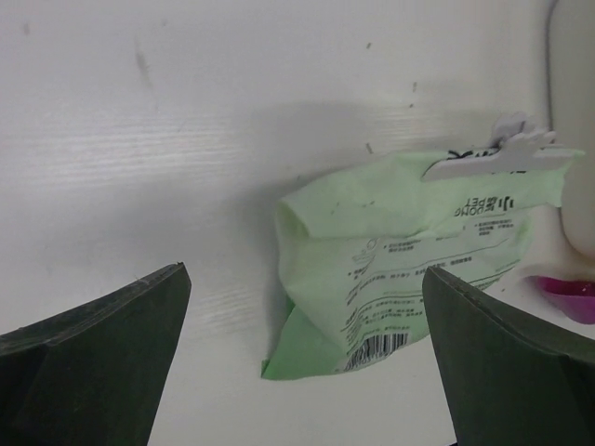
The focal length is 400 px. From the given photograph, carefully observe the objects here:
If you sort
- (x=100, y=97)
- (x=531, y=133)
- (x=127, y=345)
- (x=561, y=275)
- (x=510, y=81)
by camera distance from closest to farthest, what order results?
(x=127, y=345) → (x=531, y=133) → (x=100, y=97) → (x=510, y=81) → (x=561, y=275)

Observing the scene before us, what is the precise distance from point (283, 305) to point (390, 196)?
16.8cm

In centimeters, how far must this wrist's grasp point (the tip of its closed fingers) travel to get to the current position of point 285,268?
10.3

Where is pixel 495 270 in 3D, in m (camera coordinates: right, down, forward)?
(0.164, 0.040, 0.323)

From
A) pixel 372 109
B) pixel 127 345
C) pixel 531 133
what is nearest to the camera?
pixel 127 345

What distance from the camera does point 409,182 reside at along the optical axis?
0.260 m

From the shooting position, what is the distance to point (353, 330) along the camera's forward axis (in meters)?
0.299

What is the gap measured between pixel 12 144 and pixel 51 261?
88mm

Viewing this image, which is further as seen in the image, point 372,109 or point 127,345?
point 372,109

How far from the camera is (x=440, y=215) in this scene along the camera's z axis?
0.953 ft

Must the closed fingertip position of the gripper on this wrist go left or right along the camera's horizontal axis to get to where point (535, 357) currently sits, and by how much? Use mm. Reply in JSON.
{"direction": "right", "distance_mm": 39}

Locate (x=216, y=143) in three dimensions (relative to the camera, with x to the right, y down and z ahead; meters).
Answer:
(-0.066, -0.065, 0.336)

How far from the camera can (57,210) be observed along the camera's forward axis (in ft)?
1.006

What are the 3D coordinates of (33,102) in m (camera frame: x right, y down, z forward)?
(-0.187, -0.085, 0.295)

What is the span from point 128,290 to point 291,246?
0.419ft

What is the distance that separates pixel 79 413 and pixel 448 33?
16.88 inches

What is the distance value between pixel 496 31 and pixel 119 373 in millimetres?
464

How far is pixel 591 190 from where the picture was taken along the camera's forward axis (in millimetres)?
400

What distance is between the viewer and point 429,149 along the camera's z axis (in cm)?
39.9

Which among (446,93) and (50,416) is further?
(446,93)

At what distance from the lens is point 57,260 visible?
0.310 meters

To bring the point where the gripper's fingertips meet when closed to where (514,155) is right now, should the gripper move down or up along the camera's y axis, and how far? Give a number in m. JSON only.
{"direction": "up", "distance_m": 0.067}

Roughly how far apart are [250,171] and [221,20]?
0.122 m

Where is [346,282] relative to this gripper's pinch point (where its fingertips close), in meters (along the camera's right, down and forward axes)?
(0.030, 0.023, 0.123)

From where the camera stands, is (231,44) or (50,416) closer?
(50,416)

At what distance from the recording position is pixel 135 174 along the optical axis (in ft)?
1.051

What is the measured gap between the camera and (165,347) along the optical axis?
13.0cm
